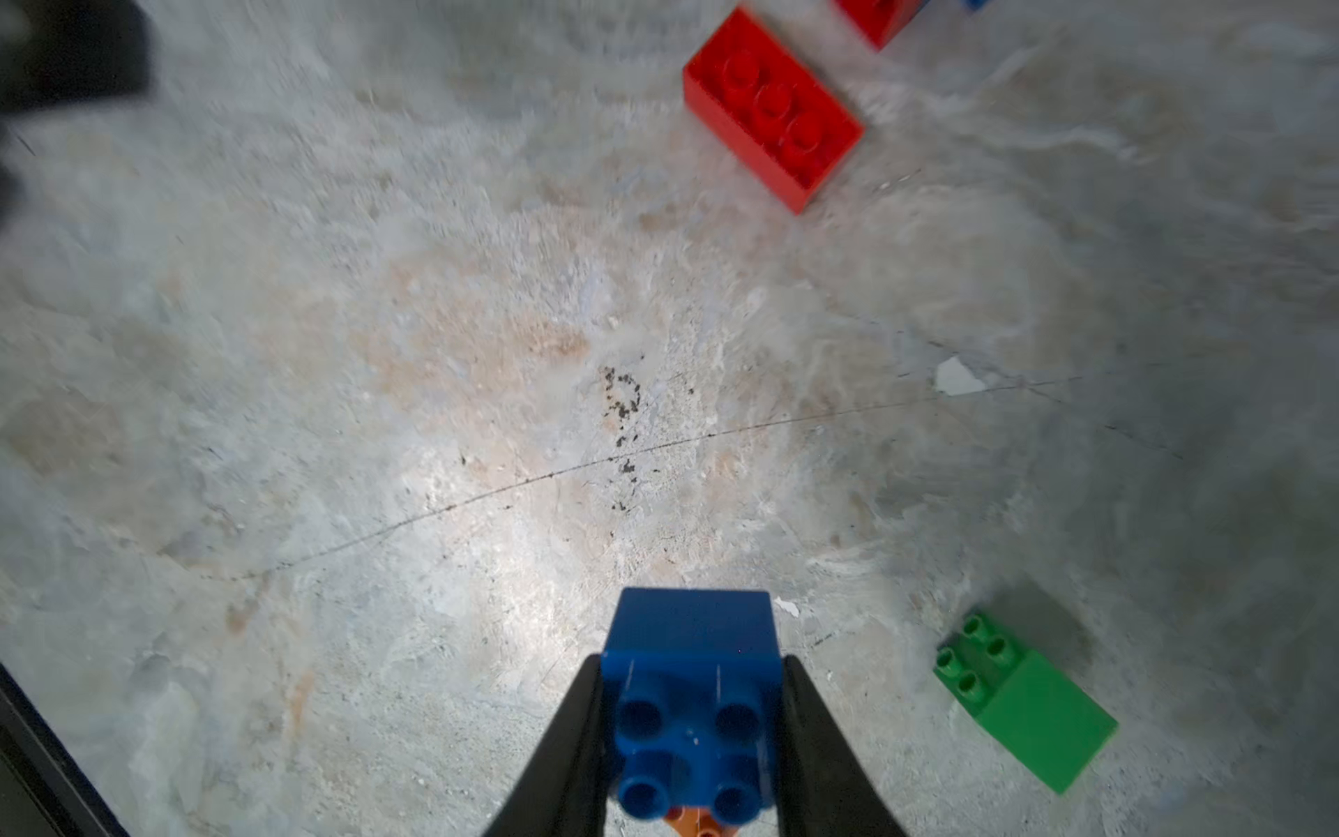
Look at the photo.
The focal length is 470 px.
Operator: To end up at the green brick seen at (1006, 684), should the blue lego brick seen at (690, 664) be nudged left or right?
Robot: right
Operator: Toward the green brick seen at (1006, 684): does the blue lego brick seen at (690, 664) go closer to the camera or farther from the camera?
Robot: farther
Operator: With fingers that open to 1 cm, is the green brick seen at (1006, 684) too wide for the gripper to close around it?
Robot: yep
